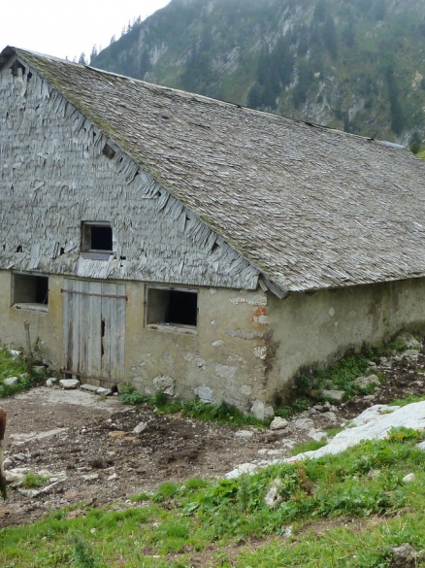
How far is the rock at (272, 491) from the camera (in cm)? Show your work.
Edges: (271, 481), (274, 507)
Real size ≈ 25.7 cm
Size in the image = √((274 - 271)² + (507 - 481)²) = 26 px
Focal length ≈ 590 px
Depth = focal length × real size / size in the image = 590 × 25.7 / 26 = 583.2 cm
